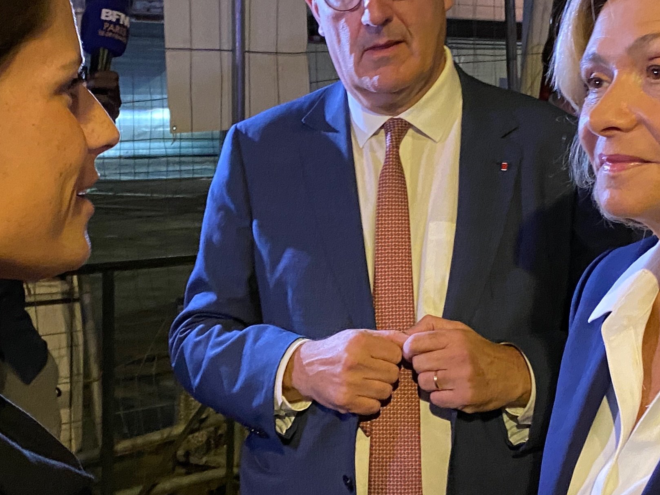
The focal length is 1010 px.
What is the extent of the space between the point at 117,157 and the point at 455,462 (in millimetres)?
3121

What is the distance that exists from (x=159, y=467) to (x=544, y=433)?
121 inches

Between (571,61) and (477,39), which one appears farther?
(477,39)

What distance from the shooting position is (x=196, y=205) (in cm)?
1000

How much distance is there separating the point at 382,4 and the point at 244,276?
71cm

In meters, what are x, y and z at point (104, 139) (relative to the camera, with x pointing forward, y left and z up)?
(1.30, 0.29, 0.14)

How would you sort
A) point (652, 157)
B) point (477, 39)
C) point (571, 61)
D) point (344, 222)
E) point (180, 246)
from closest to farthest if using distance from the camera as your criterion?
point (652, 157)
point (571, 61)
point (344, 222)
point (477, 39)
point (180, 246)

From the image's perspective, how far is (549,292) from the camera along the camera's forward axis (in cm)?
228

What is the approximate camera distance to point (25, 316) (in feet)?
9.90

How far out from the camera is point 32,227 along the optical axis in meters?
1.19

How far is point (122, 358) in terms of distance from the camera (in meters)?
7.02

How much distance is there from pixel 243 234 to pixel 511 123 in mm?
683

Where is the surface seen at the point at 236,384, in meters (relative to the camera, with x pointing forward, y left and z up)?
(2.19, 0.20, -0.30)

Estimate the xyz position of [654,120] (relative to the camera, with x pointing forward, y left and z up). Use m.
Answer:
(1.57, -0.50, 0.20)

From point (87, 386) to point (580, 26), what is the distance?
10.9 feet

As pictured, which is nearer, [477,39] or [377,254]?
[377,254]

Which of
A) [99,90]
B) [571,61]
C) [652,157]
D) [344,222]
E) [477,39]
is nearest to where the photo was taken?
[652,157]

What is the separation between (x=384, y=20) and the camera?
228 cm

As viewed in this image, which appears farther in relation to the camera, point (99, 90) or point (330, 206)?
point (99, 90)

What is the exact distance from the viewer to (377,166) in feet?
7.73

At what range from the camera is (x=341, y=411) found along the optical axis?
6.63 ft

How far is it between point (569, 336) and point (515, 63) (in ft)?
10.6

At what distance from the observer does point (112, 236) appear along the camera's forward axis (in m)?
11.8
